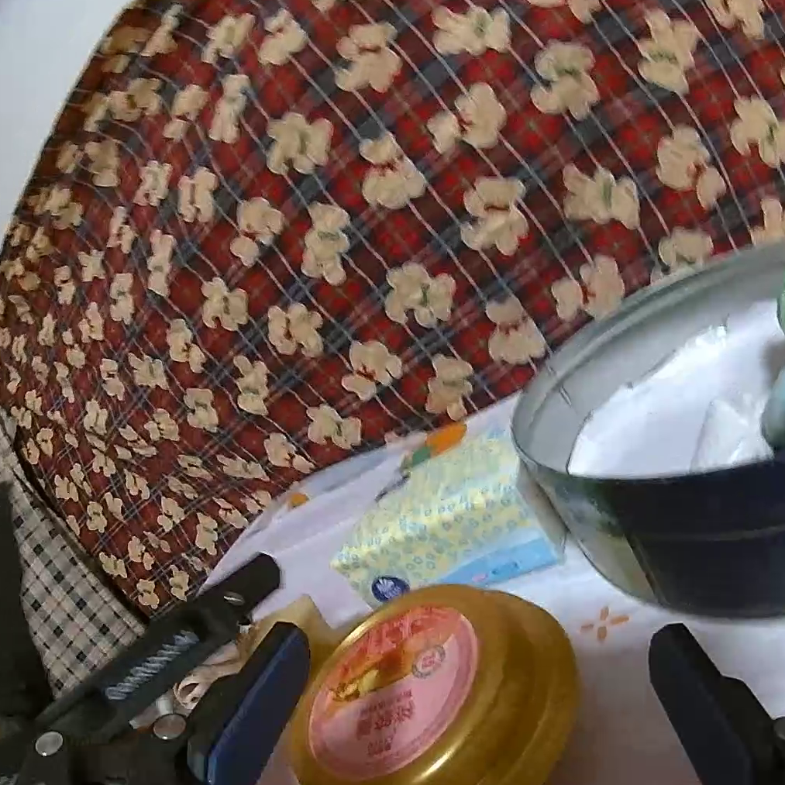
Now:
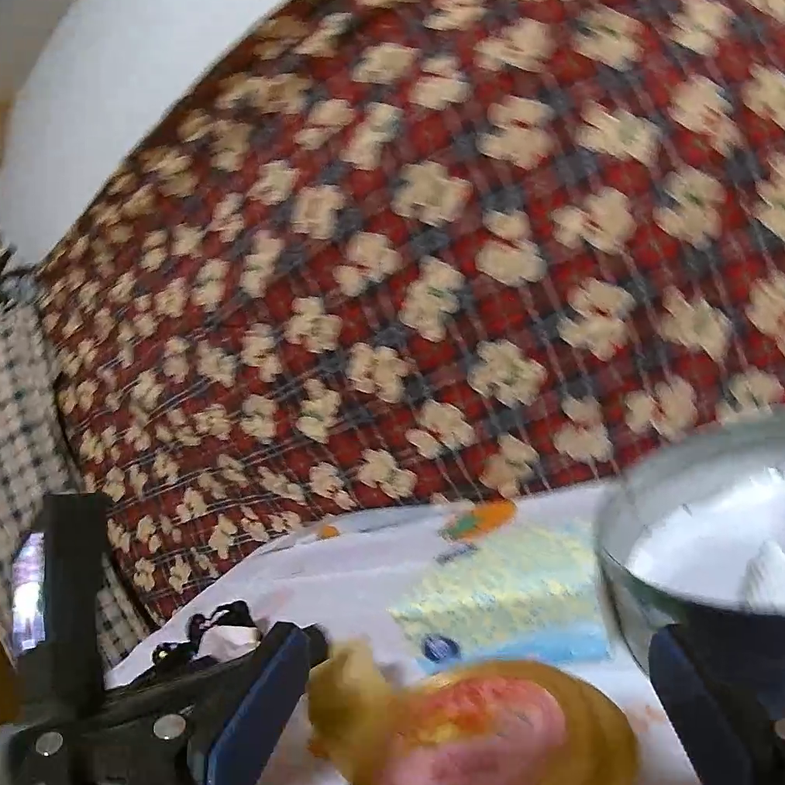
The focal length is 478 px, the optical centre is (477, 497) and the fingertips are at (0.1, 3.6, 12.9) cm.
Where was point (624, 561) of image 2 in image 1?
[551, 456]
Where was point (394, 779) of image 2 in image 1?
[324, 740]
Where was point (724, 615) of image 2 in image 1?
[672, 485]
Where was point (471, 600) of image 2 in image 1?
[402, 532]
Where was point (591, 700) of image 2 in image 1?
[515, 615]
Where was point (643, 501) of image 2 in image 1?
[577, 388]
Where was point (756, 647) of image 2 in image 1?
[712, 519]
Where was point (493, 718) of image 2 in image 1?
[412, 656]
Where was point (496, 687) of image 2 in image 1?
[415, 621]
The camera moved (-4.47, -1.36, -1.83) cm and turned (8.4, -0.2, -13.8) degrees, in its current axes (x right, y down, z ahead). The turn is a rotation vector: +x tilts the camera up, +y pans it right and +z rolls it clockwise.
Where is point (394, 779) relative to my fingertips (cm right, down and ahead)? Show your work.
Match in image 1: (324, 740)
Lens distortion: too large to triangulate
Depth by eye: about 15.5 cm
Right of the camera: about -3.1 cm
Down from the camera: about 10.6 cm
From the fingertips = (right, down, depth) - fingertips = (-3.1, 10.6, 15.5) - (0.1, 3.6, 12.9) = (-3.2, 7.0, 2.6) cm
Would the fingertips close on that exact spot? no
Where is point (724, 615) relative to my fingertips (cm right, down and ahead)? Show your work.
Match in image 1: (672, 485)
Lens distortion: too large to triangulate
Depth by eye: about 15.8 cm
Right of the camera: about 9.3 cm
Down from the camera: about 4.4 cm
From the fingertips = (right, down, depth) - fingertips = (9.3, 4.4, 15.8) - (0.1, 3.6, 12.9) = (9.2, 0.8, 2.9) cm
Would the fingertips close on that exact spot? no
